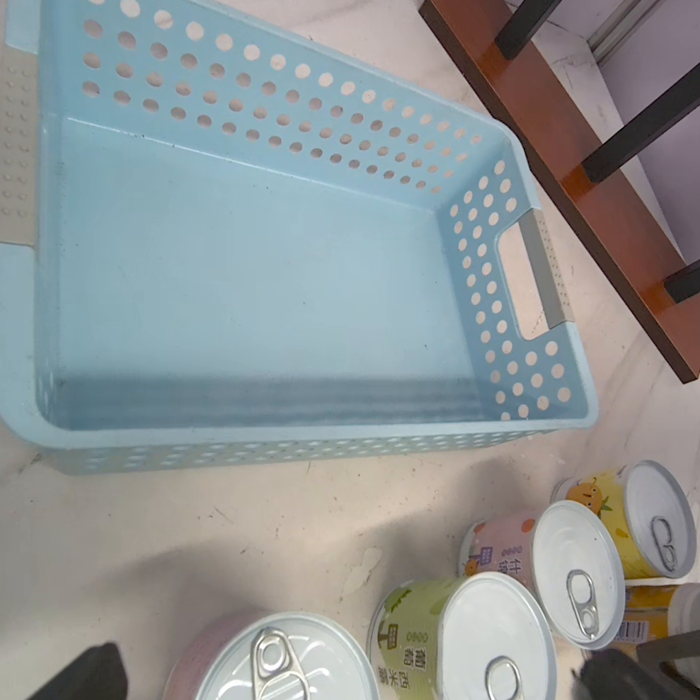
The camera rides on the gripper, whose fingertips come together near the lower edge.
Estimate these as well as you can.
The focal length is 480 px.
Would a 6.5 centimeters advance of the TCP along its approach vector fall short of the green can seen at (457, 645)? yes
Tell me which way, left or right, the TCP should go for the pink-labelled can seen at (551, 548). right
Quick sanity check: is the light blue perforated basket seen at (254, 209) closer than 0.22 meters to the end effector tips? no
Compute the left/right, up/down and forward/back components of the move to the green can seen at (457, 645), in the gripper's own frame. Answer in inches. 1.8 inches to the right, 4.0 inches down, 3.4 inches forward
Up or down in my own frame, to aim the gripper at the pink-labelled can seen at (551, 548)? down
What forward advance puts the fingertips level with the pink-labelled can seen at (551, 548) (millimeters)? 143 millimeters
